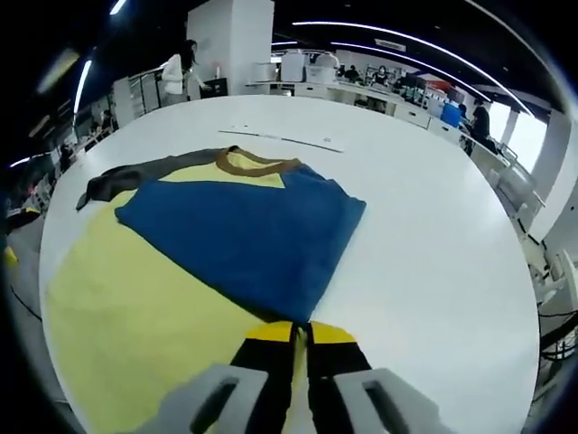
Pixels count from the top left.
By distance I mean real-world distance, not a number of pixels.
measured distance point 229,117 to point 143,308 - 531 millimeters
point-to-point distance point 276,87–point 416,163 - 2783 millimeters
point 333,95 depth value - 1857 millimeters
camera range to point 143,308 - 110 millimeters
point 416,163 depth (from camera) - 318 millimeters
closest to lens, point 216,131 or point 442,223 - point 442,223
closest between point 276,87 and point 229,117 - point 229,117
